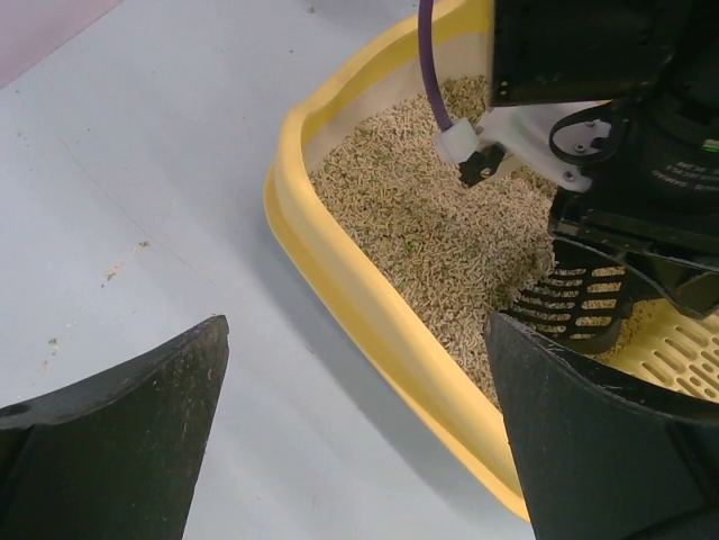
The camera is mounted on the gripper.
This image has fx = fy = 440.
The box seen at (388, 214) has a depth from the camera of 384mm.
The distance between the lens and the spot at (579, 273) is 330mm.
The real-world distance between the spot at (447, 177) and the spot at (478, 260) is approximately 83mm.
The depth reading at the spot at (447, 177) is 400mm.
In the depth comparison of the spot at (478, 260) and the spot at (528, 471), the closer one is the spot at (528, 471).
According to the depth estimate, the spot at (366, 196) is 388mm from the camera.
